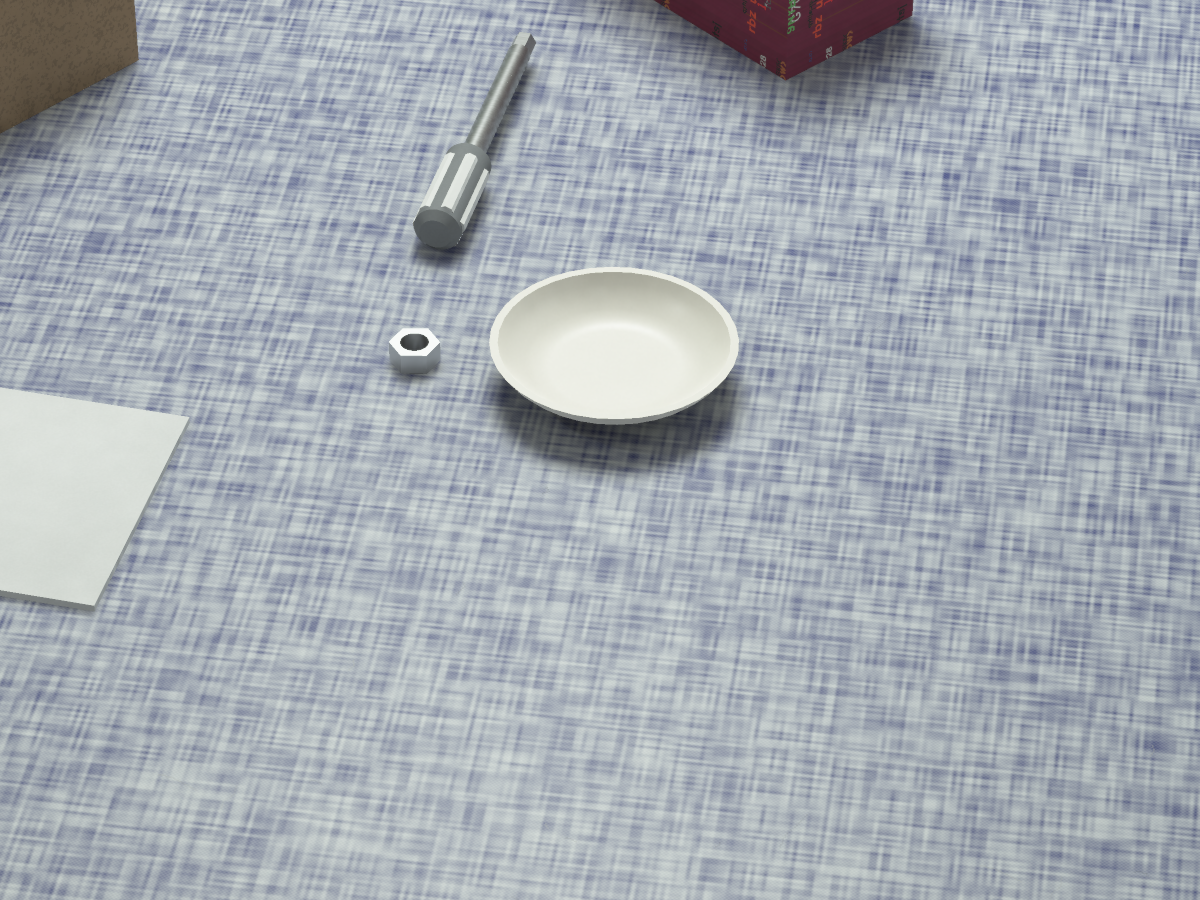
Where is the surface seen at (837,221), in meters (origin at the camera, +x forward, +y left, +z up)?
(1.586, -0.090, 0.086)

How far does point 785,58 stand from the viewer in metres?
1.652

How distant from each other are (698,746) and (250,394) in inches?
9.50

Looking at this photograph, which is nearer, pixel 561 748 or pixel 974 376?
pixel 561 748

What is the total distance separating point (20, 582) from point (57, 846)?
12.6 centimetres

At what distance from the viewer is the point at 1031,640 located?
1401 millimetres

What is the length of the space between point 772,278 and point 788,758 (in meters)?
0.260

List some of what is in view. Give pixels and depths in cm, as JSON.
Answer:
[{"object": "nut", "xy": [414, 351], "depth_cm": 150.7}]

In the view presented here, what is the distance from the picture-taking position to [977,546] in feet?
4.719

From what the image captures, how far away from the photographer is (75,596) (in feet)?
4.629

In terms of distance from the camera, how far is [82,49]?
1.639 m

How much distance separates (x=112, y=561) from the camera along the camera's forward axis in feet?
4.676

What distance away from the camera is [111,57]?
1.653m

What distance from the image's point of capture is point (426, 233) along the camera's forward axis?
5.124 feet

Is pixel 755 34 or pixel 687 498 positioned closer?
pixel 687 498

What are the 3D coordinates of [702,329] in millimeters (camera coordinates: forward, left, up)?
(1516, -37, 44)

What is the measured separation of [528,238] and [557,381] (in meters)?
0.093

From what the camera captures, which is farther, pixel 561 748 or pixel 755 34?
pixel 755 34
